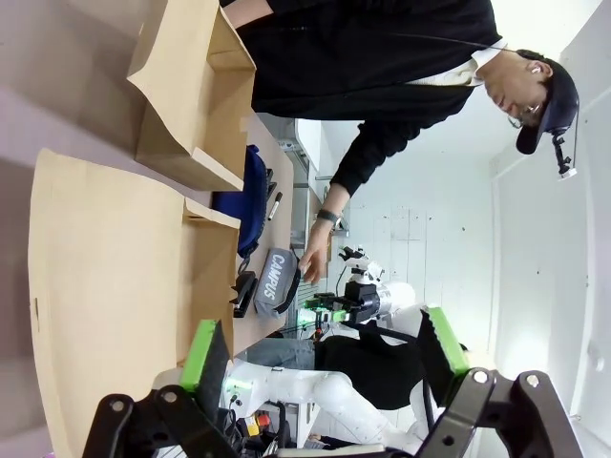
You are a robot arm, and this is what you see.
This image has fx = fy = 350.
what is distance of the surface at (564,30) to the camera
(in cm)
167.4cm.

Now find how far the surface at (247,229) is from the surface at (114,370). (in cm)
45.2cm.

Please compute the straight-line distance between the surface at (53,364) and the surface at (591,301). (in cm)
267.7cm.

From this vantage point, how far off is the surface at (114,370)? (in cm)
25.8cm.

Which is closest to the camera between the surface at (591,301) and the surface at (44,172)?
The surface at (44,172).

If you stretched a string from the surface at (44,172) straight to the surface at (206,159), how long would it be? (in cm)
24.8cm.

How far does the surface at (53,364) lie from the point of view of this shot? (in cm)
19.3cm.

